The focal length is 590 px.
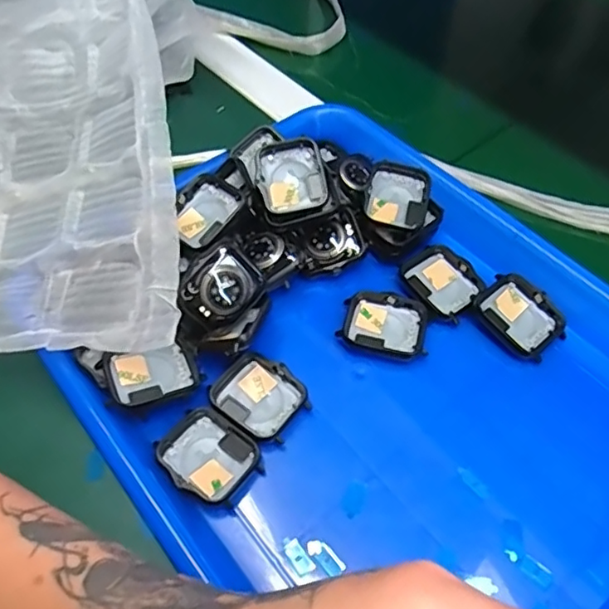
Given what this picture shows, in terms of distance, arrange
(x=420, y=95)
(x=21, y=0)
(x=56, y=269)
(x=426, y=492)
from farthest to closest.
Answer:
(x=420, y=95) → (x=21, y=0) → (x=56, y=269) → (x=426, y=492)

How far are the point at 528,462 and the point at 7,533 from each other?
0.742 feet

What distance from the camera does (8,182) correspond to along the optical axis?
35.4 centimetres

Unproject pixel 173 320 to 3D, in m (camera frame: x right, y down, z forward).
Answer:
(-0.064, 0.008, 0.286)

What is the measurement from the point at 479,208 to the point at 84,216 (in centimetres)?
22.5

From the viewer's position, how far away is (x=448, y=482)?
0.28 meters

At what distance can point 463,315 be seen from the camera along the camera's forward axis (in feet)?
1.07

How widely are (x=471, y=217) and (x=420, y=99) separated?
155.2cm

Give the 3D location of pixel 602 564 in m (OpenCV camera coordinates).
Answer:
(0.131, 0.114, 0.258)

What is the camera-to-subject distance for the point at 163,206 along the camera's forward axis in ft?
0.96

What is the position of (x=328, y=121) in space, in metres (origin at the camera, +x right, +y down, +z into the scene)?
(0.016, -0.122, 0.393)

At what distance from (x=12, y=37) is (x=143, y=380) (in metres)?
0.22

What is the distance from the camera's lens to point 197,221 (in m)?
0.33

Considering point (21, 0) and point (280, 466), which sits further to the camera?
point (21, 0)

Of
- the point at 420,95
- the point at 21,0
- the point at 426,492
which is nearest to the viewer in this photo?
the point at 426,492

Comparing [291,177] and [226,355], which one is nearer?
[226,355]

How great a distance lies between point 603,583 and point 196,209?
0.27 m

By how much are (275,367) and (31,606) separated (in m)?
0.15

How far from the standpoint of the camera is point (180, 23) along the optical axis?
0.42 metres

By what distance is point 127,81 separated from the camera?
12.60 inches

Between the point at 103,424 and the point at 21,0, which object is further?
the point at 21,0

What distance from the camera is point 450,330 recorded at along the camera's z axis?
320 mm

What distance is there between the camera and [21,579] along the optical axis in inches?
7.54
